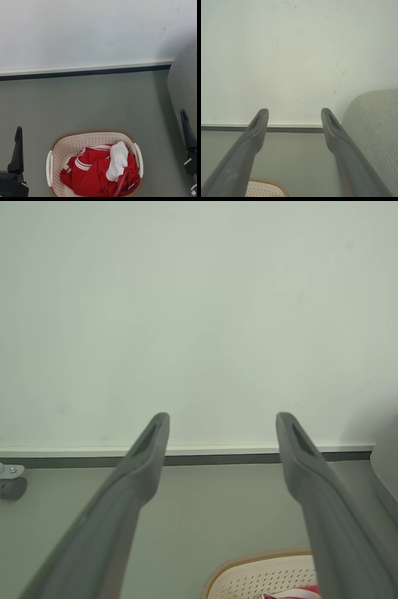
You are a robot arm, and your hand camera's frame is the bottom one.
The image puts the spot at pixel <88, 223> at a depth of 47.1 centimetres.
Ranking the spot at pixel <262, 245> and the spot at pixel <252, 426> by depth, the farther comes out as the spot at pixel <252, 426>.
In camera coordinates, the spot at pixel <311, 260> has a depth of 51.2 centimetres.
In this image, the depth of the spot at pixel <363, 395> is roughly 67.3 centimetres.
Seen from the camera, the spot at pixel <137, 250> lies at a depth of 49.5 centimetres.
